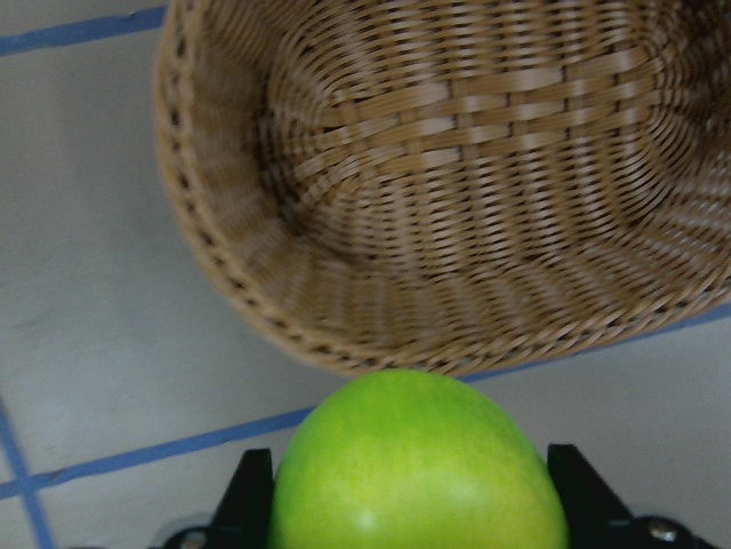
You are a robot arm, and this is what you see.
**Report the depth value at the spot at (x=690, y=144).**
314 millimeters

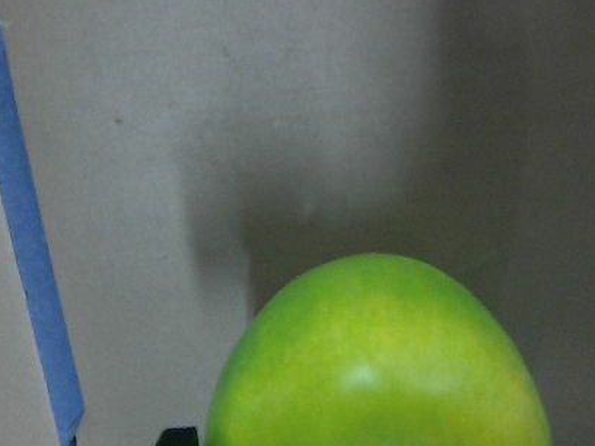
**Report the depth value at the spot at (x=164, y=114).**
182 millimeters

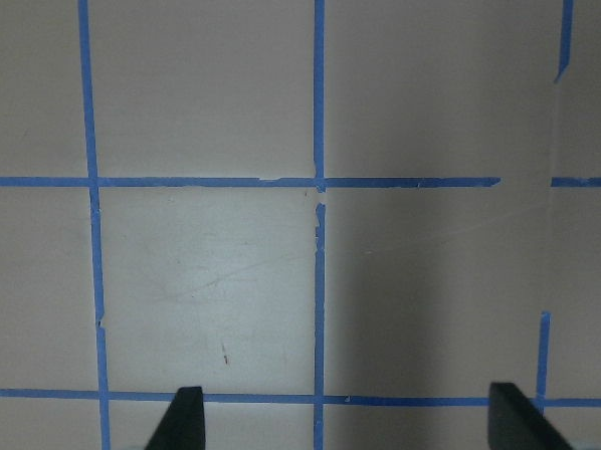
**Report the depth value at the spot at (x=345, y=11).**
462 millimeters

